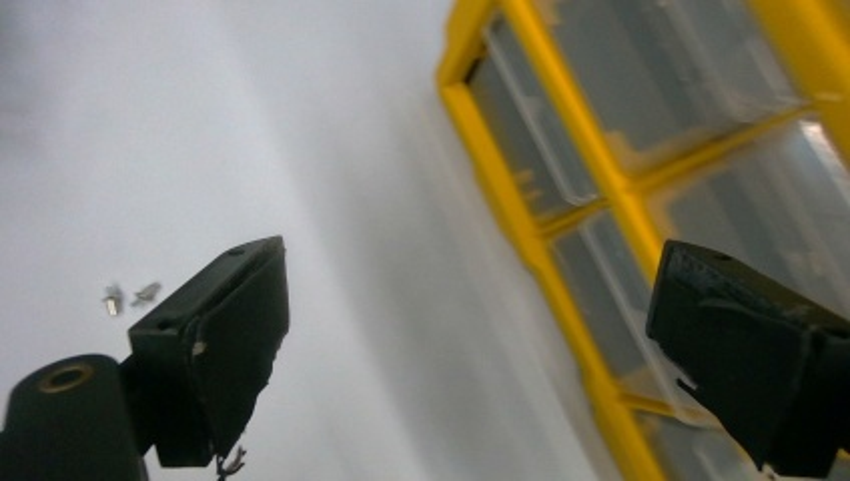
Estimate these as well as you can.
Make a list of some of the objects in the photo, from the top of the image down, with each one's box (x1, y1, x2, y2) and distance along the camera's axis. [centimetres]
1. yellow organizer box: [437, 0, 850, 479], 20.9 cm
2. small metal screw: [132, 283, 160, 307], 26.2 cm
3. small metal screw: [102, 285, 124, 317], 25.8 cm

